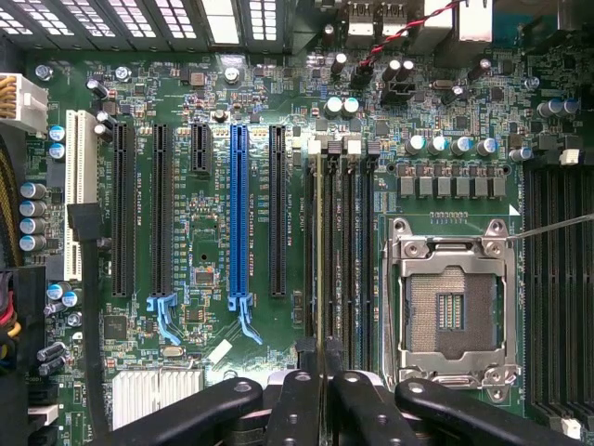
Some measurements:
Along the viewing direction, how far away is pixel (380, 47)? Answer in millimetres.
Roughly 176 mm from the viewpoint.
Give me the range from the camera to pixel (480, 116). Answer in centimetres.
Its depth is about 20.7 cm.
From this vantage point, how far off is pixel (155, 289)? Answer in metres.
Around 0.192 m.
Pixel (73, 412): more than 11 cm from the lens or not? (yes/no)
Yes.
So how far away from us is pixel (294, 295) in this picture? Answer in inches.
Close to 7.8 in.
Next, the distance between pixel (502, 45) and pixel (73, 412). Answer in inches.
About 12.3 in apart.
